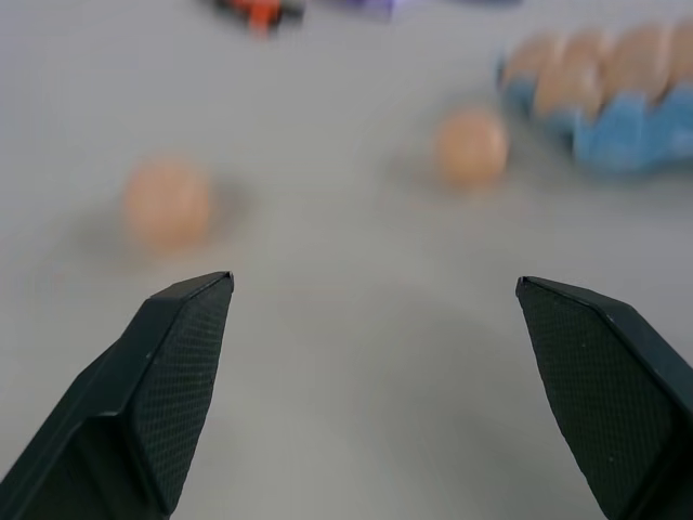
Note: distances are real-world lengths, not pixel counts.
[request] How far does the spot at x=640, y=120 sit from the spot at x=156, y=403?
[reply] 294 millimeters
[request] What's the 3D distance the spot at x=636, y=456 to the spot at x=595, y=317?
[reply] 22 millimeters
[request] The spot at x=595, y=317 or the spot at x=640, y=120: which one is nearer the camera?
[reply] the spot at x=595, y=317
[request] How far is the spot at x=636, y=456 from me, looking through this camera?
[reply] 63 millimeters
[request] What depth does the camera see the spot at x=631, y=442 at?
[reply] 64 millimeters
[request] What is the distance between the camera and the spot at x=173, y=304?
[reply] 73 millimeters
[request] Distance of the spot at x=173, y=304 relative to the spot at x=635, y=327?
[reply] 77 millimeters
